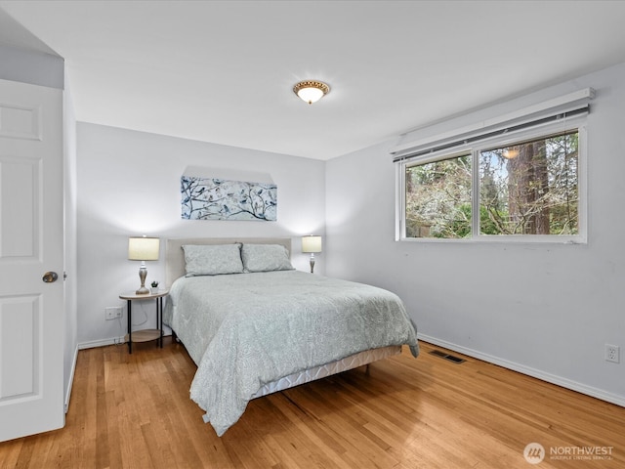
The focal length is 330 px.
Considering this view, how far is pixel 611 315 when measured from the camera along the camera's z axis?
7.64ft

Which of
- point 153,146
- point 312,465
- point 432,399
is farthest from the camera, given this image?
point 153,146

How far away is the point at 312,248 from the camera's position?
468 cm

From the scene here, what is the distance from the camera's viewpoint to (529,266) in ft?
9.07

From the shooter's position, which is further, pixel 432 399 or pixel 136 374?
pixel 136 374

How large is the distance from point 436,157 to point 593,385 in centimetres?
236

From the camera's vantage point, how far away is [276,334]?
2068 mm

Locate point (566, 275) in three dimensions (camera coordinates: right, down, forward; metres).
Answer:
(1.96, 0.31, 2.55)

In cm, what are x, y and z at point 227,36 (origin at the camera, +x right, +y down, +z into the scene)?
(-51, -118, 198)

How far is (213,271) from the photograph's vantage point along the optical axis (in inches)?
144

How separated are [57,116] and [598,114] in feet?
11.9

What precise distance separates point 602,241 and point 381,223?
2183 mm

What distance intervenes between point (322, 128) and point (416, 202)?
54.3 inches

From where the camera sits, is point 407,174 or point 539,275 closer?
point 539,275

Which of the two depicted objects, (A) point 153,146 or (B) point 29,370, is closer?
(B) point 29,370

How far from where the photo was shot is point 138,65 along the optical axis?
2320mm

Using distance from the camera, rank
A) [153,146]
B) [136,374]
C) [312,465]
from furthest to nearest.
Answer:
[153,146] > [136,374] > [312,465]

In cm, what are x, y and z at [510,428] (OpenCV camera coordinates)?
(120, 118, 201)

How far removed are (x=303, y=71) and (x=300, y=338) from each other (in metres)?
1.88

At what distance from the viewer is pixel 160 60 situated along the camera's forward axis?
88.1 inches

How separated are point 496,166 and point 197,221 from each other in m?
3.34

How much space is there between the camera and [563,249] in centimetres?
256

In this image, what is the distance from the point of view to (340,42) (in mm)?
2045
